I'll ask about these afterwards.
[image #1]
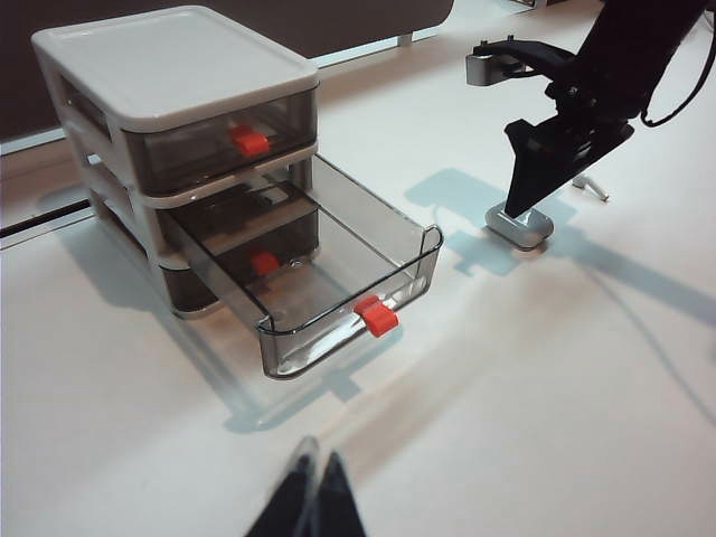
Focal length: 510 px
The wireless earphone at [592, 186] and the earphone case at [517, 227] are 5.4 in apart.
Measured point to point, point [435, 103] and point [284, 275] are 15.0 in apart.
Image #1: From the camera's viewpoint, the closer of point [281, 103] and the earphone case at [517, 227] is point [281, 103].
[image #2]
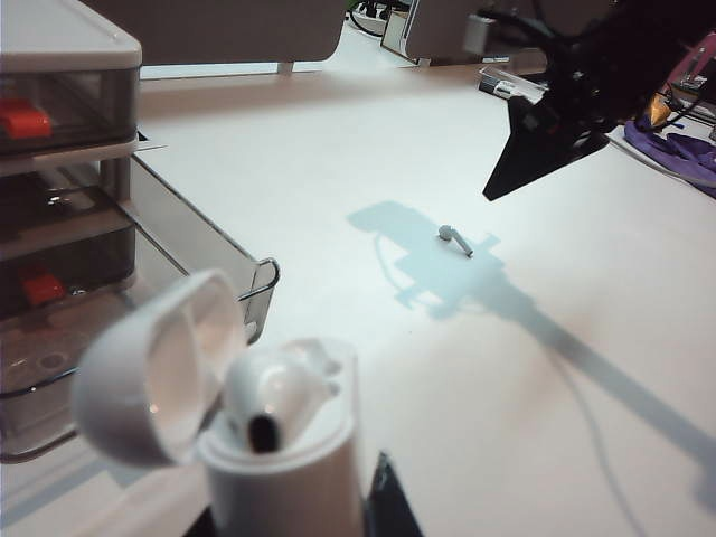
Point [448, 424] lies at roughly 12.7 in from the camera.
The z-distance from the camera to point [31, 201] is 11.3 in.
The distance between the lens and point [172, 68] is 26.6 in.
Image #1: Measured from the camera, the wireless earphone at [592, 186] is 20.8 in away.
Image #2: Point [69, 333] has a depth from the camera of 11.8 in.
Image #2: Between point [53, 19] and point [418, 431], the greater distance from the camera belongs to point [418, 431].
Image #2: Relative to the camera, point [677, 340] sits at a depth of 18.9 in.
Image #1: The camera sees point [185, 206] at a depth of 13.6 in.
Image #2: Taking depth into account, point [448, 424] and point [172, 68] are 23.3 in apart.
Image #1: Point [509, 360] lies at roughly 14.2 in from the camera.
